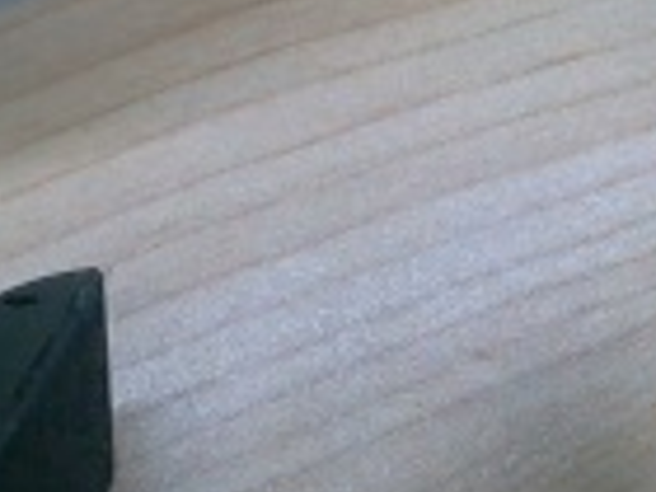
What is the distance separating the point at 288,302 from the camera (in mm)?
118

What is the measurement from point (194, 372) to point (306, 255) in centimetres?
2.0

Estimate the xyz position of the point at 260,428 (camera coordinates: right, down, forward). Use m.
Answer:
(-0.007, 0.020, 0.109)

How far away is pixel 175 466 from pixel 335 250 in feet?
0.106

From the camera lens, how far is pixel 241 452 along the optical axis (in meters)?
0.108

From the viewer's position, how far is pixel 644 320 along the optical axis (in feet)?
0.399

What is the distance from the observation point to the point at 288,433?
109 mm

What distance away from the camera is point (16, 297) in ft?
0.280

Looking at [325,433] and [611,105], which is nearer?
[325,433]

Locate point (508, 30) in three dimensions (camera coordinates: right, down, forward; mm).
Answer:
(25, -30, 144)

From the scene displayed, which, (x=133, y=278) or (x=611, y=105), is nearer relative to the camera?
(x=133, y=278)

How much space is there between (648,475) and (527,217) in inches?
1.36

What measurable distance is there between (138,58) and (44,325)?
6.3 centimetres

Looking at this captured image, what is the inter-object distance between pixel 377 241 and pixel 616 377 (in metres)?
0.032

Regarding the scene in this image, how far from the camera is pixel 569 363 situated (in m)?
0.118

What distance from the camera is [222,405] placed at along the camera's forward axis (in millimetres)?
110

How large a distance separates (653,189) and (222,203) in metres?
0.055

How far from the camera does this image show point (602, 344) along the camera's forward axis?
119 mm

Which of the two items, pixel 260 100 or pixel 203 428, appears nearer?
pixel 203 428

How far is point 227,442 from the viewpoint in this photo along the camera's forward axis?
108 millimetres

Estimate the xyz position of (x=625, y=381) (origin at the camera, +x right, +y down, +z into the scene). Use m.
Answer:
(0.034, 0.016, 0.117)
